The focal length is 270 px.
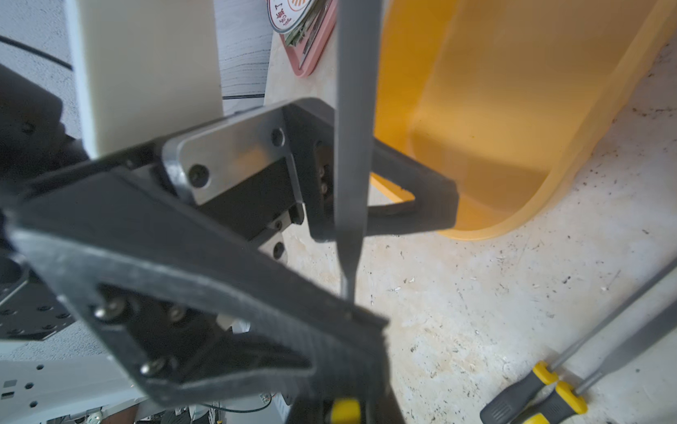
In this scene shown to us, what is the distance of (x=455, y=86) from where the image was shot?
231 millimetres

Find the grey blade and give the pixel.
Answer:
(354, 84)

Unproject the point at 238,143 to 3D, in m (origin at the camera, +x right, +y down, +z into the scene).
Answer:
(-0.034, -0.021, 0.094)

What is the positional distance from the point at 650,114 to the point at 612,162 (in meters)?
0.03

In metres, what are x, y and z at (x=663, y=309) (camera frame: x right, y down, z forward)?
(0.168, 0.047, 0.137)

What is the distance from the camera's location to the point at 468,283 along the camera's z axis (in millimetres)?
220

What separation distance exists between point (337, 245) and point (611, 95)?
13.2cm

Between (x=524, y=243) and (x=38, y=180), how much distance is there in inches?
9.29

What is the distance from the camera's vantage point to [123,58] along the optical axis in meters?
0.08

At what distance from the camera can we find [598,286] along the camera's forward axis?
157mm

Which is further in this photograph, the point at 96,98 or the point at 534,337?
the point at 534,337

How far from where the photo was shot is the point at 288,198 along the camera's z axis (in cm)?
12.3

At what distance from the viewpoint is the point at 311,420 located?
6.6 centimetres

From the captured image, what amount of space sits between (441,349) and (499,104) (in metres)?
0.19

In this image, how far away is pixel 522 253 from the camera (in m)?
0.19

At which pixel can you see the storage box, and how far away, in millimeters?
[552, 84], 176 millimeters

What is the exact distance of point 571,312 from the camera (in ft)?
0.55

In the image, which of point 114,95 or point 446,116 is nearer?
point 114,95

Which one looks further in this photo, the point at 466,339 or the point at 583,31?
the point at 466,339
